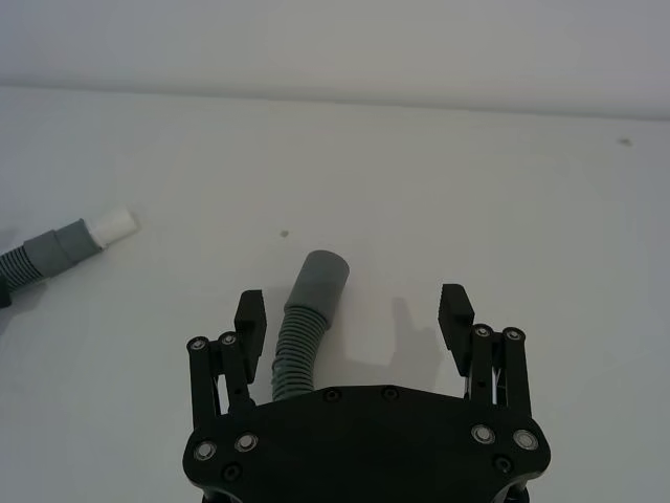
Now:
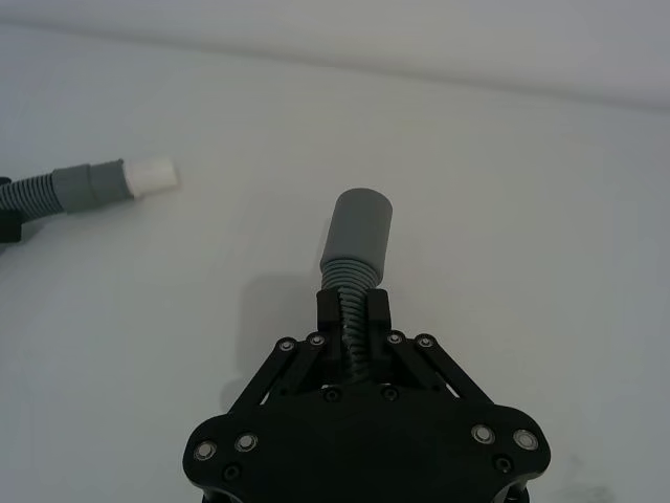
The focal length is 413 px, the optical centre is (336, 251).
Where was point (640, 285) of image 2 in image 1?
[506, 310]
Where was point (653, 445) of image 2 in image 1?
hidden
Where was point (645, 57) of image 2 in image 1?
[525, 112]
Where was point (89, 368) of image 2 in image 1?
[62, 415]
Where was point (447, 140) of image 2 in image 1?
[360, 197]
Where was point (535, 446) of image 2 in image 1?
on the gripper
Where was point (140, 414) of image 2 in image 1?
[105, 449]
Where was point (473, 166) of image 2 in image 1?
[380, 218]
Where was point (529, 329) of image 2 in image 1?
[417, 353]
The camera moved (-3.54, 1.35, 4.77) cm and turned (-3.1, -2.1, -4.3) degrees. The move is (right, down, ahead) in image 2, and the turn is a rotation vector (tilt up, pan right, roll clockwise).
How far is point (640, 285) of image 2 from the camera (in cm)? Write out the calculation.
Match in image 1: (506, 310)
Lens distortion: small
With the camera's turn undone = (506, 310) rotated by (3.1, 2.1, 4.3) degrees = (519, 301)
Shift in x = 519 - 640 = -121 px
Pixels from centre = 519 - 336 = 183 px
Depth = (focal length · move right - pixels from centre · move ahead) / shift = (413 · (-3.54) - 183 · 4.77) / (-121) = (-1462.02 - 872.91) / (-121) = -2334.93 / (-121) = 19.3 cm
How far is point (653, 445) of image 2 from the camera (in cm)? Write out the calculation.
Match in image 1: hidden, so can't triangulate
Depth ≈ 15.4 cm
